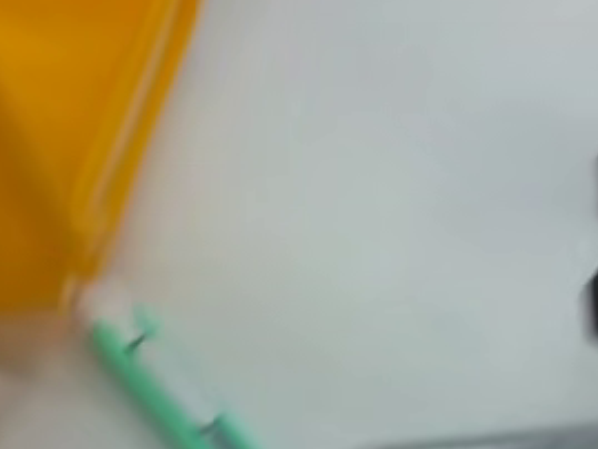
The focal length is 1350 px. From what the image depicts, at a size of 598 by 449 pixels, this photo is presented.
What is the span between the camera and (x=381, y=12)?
477 mm

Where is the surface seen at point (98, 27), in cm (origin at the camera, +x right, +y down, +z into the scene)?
(-6.0, -5.9, 41.3)

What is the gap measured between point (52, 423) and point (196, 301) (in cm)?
5.8

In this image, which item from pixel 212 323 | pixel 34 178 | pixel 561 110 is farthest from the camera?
pixel 561 110

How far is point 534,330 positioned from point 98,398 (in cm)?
13.1

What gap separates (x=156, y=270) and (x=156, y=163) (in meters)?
0.041

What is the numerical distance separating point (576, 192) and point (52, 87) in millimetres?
168

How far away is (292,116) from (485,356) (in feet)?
0.333

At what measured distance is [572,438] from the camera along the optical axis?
363 mm

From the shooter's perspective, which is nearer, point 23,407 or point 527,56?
point 23,407

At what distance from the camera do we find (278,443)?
0.354 metres

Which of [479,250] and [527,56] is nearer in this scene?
[479,250]

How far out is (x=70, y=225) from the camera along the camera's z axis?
303 mm

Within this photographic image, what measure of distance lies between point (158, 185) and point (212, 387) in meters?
0.073

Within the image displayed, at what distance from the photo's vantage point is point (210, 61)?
443 millimetres

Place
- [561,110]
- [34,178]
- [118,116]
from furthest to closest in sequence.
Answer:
[561,110]
[118,116]
[34,178]

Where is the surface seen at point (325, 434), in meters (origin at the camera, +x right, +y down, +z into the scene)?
(0.007, 0.056, 0.360)

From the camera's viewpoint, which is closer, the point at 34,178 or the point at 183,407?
the point at 34,178

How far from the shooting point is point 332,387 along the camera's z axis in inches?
14.58

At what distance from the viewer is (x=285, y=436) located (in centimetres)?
35.6

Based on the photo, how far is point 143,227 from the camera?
0.392 m

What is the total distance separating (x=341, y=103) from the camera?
0.443 m

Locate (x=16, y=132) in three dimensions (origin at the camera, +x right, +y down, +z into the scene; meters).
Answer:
(-0.060, -0.020, 0.286)
